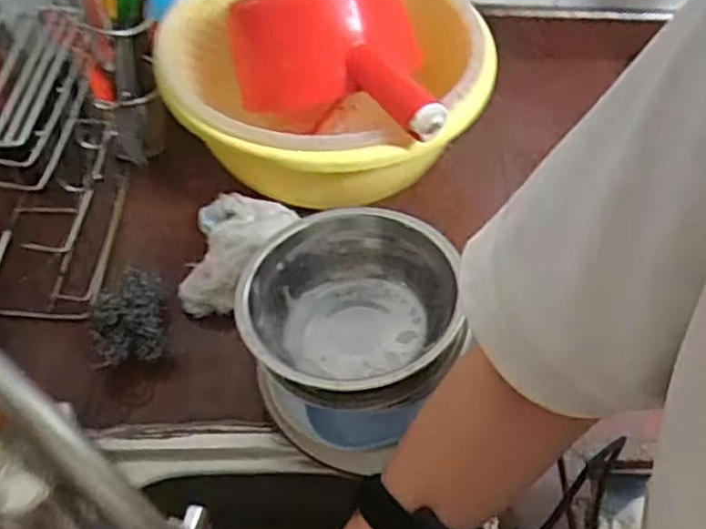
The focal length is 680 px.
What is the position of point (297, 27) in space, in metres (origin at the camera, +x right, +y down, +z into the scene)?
(-0.047, -0.202, 0.596)

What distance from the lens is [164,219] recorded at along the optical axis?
2.571 ft

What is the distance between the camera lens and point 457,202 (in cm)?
73.4

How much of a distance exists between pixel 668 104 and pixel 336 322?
0.314 metres

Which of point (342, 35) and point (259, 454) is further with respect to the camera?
point (342, 35)

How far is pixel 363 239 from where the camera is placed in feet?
1.708

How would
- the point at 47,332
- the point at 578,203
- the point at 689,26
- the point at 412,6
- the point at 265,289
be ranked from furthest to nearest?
the point at 412,6, the point at 47,332, the point at 265,289, the point at 578,203, the point at 689,26

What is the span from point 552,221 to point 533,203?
0.018 metres

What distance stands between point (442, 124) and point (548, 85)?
39.4 cm

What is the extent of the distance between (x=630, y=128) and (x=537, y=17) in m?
0.613

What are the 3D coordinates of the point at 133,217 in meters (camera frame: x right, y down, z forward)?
(-0.246, -0.052, 0.772)

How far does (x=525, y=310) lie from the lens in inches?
12.68

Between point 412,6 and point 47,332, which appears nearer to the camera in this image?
point 47,332

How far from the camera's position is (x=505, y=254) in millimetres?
333

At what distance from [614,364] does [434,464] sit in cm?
12.2

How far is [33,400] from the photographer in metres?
0.267

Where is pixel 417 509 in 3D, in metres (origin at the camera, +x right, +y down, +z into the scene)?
(0.036, 0.136, 0.372)

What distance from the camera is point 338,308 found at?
0.525m

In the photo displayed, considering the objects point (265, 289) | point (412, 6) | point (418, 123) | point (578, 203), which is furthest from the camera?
point (412, 6)

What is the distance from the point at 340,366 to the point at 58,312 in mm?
288

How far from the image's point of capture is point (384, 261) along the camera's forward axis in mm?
522

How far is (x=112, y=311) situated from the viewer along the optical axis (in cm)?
56.7

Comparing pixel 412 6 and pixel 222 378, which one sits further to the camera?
pixel 412 6
